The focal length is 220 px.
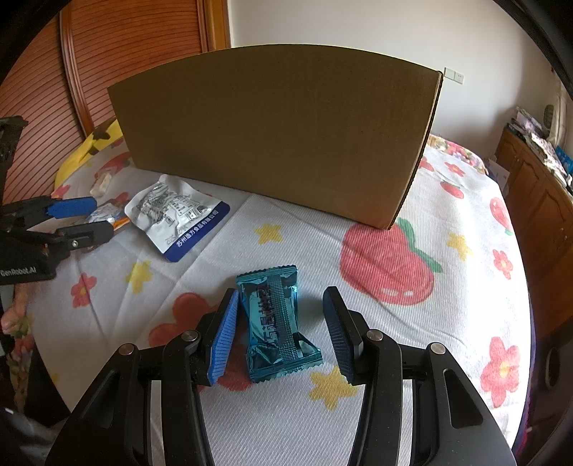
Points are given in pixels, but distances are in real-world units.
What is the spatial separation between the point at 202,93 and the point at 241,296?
0.14 metres

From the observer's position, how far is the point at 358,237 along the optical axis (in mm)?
155

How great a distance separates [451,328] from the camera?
0.337ft

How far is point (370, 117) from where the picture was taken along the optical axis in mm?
101

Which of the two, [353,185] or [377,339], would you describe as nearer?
[377,339]

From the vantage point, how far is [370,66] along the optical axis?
0.259 ft

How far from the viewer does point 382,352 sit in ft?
0.21

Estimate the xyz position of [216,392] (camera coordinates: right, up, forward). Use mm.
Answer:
(-33, -79, 90)

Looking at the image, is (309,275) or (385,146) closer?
(385,146)

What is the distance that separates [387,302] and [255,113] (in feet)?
0.48

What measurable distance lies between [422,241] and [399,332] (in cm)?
8.0

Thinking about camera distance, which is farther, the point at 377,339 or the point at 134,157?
the point at 134,157

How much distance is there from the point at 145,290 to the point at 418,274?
188 millimetres

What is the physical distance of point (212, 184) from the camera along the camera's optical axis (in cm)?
20.0

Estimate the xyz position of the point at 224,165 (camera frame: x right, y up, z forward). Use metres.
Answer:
(-0.048, 0.061, 0.176)

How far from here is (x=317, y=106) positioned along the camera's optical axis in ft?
0.36

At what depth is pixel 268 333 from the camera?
0.331 feet
